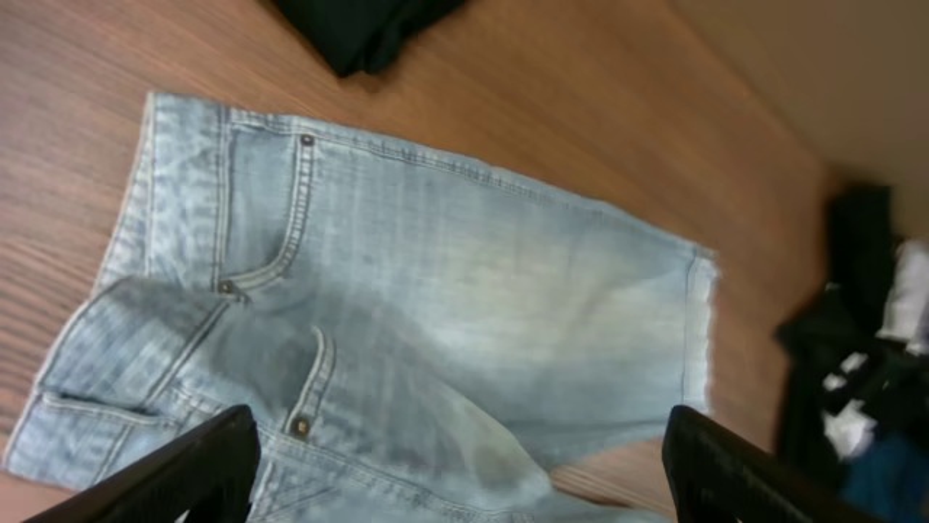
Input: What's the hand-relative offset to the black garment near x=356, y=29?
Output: Left by 7.4 centimeters, then up by 7.4 centimeters, then forward by 28.3 centimeters
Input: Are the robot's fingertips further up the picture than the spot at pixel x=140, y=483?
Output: Yes
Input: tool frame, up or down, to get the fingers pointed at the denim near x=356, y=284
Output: Down
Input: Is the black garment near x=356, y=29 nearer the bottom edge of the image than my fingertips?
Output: No
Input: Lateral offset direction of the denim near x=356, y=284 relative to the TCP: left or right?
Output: Left
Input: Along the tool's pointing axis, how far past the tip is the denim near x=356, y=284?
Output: 22.4 centimeters
